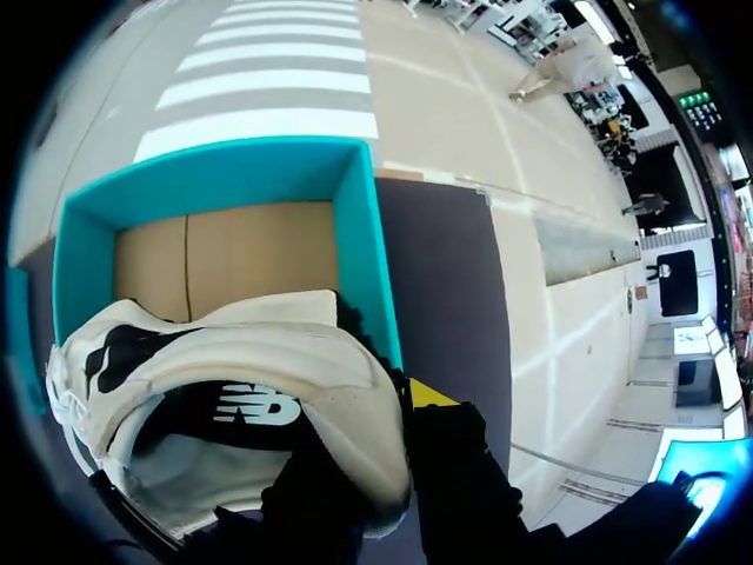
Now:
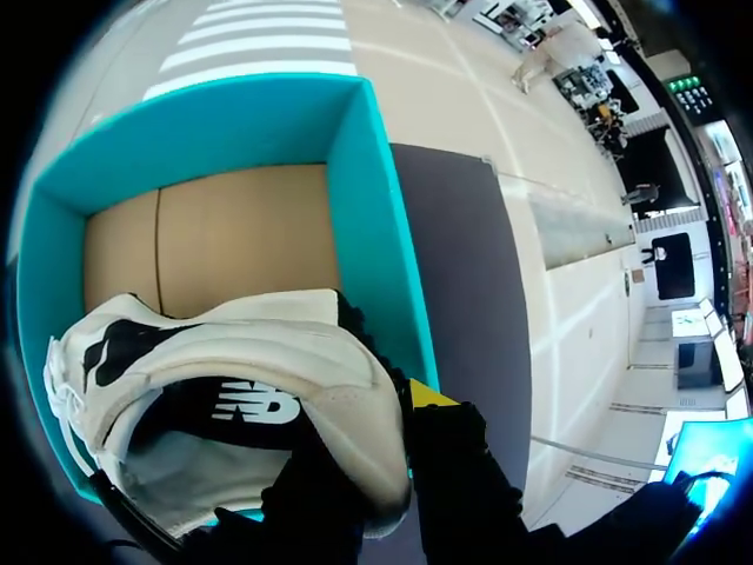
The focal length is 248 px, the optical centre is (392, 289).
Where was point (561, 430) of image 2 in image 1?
[556, 444]
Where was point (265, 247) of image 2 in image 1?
[280, 272]
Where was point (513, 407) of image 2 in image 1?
[492, 417]
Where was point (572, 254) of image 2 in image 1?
[575, 271]
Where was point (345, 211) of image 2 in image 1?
[346, 248]
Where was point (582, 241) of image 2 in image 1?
[586, 258]
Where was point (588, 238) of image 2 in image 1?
[592, 255]
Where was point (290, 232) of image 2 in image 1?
[301, 260]
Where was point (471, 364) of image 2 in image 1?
[451, 376]
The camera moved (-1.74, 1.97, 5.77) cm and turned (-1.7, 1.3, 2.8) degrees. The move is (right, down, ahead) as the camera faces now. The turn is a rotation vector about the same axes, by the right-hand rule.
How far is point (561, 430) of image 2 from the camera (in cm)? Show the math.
In image 1: (556, 444)
Lens distortion: too large to triangulate
Estimated depth ~ 180.3 cm
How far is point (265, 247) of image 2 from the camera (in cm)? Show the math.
In image 1: (280, 272)
Lens distortion: too large to triangulate
Estimated depth ~ 22.8 cm
